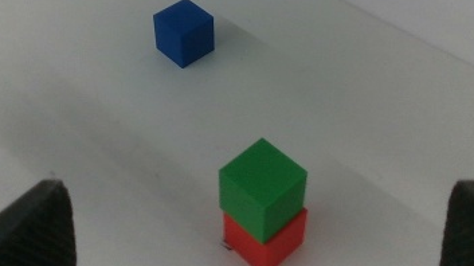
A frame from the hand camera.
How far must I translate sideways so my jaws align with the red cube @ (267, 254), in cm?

2.7 centimetres right

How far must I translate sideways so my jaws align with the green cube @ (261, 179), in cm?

2.0 centimetres right

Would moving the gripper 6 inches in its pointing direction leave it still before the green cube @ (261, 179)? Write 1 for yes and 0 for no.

1

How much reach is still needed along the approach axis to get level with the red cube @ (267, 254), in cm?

30.5 centimetres

